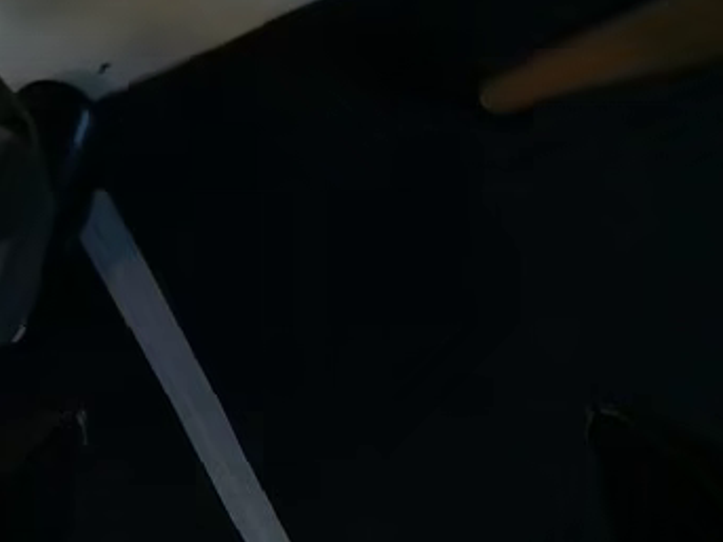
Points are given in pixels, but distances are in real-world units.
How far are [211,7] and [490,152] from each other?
23.8 cm

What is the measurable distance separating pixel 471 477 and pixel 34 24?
0.507m

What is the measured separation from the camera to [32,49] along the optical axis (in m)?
0.585

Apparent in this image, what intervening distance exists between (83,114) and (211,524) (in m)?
0.347

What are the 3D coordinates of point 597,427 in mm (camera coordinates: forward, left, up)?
(105, -28, -18)

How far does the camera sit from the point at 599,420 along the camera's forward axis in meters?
0.104

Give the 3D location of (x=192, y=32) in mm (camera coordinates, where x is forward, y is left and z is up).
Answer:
(606, 122, 172)

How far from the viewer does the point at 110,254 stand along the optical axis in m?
0.628

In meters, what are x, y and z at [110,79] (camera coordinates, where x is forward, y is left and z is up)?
(0.596, 0.180, 0.139)

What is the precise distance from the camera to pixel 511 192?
0.688 meters

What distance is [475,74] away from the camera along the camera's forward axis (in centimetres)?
65.7

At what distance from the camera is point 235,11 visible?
1.996ft

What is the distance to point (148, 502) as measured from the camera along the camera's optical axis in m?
0.691

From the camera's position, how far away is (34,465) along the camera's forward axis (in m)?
0.085

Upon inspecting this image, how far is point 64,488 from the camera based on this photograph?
94mm
